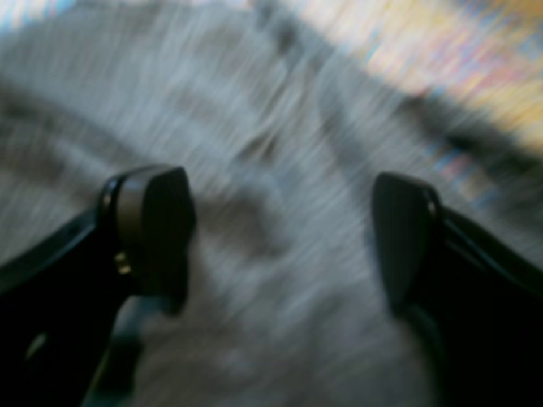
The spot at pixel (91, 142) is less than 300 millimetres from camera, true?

yes

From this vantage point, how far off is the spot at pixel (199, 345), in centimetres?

The spot at pixel (199, 345) appears at a camera distance of 12.1 centimetres.

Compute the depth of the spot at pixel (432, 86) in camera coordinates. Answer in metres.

The distance between the lens and the spot at pixel (432, 86) is 0.230 metres.

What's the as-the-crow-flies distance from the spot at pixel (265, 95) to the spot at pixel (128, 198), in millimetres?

The 3D distance between the spot at pixel (265, 95) and the spot at pixel (128, 198) comes to 153 millimetres.

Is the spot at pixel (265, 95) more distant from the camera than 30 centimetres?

no

